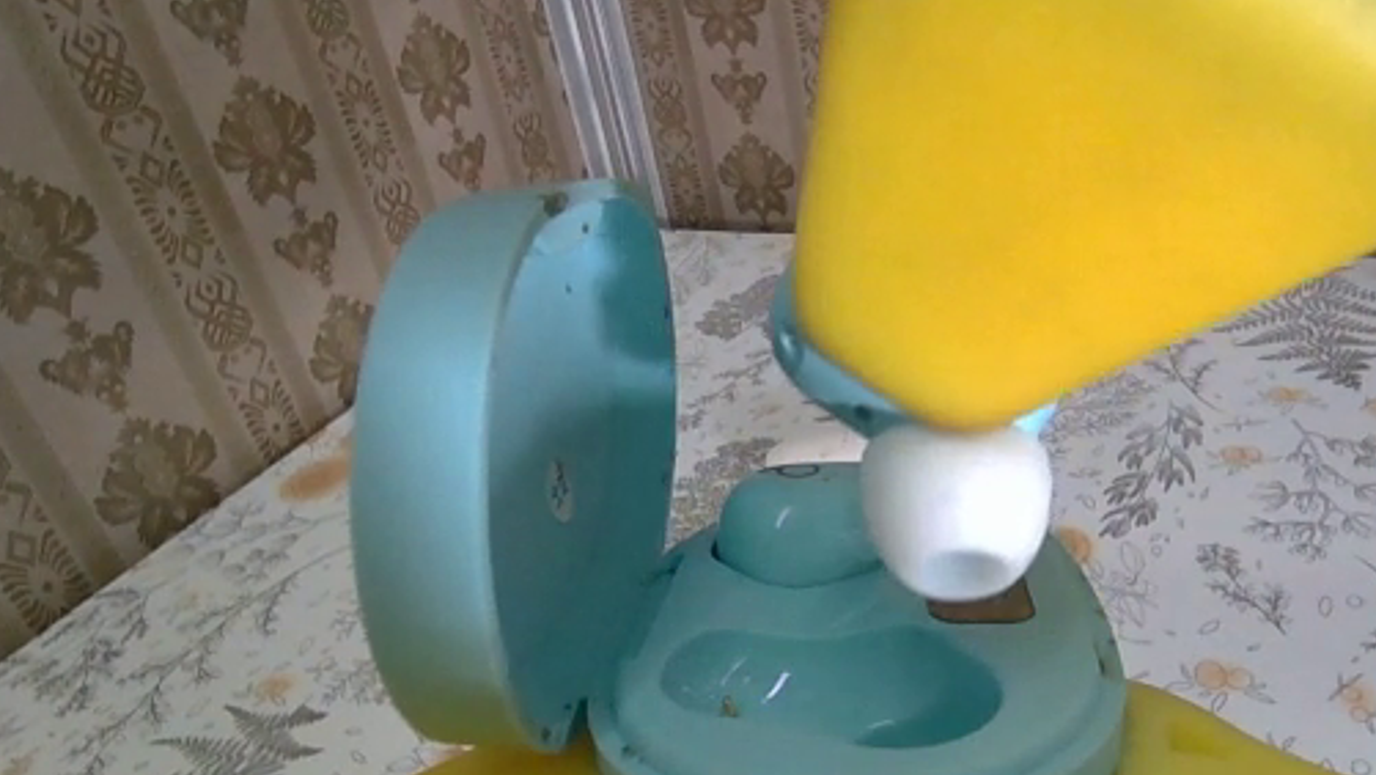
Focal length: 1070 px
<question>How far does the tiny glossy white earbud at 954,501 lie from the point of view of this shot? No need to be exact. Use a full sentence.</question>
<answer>As far as I can tell, the tiny glossy white earbud at 954,501 is 0.07 m from the camera.</answer>
